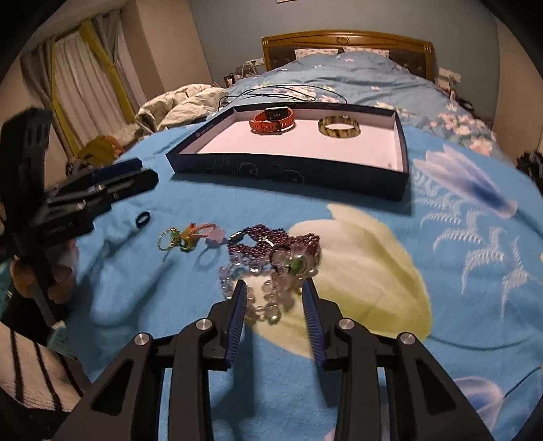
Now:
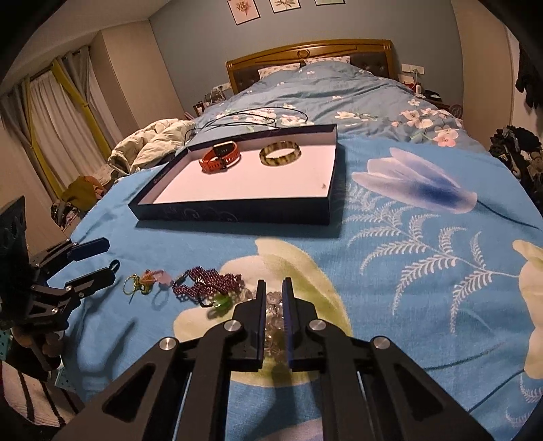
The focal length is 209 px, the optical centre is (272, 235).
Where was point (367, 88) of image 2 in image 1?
[405, 85]
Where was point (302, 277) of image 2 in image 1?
[382, 248]
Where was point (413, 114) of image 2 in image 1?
[451, 118]
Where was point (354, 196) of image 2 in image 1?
[418, 180]
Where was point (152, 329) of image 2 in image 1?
[194, 292]
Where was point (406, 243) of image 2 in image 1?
[466, 232]
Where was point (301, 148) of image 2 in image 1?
[360, 126]
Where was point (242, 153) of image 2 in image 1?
[296, 121]
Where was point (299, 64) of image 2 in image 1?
[337, 50]
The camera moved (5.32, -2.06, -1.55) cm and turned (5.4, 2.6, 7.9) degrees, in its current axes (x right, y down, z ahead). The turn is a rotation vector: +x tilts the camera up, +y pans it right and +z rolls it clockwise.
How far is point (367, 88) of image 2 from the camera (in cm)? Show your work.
Match in image 1: (405, 85)
Lens distortion: too large to triangulate
Depth by eye ≈ 90.8 cm
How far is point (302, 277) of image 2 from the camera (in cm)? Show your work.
Match in image 1: (382, 248)
Lens distortion: too large to triangulate
Depth by eye ≈ 15.6 cm
